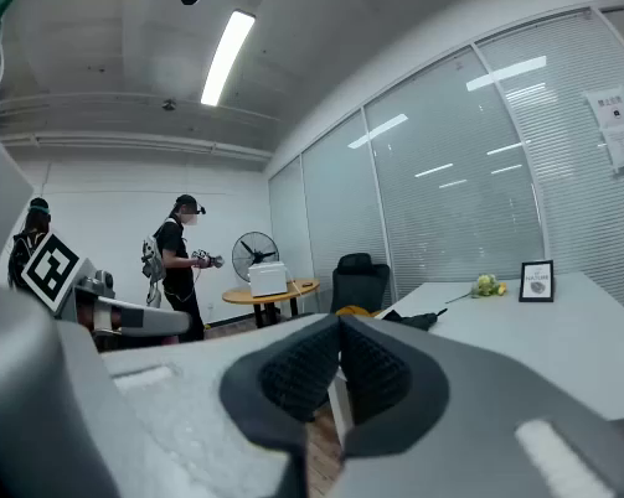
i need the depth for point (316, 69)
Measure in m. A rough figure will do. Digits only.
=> 1.93
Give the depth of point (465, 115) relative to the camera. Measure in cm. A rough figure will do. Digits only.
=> 79
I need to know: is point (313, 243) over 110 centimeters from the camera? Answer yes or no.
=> yes
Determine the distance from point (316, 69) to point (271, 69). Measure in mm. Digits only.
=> 716
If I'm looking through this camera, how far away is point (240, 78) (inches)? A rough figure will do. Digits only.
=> 86
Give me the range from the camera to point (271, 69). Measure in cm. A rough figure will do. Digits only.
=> 205
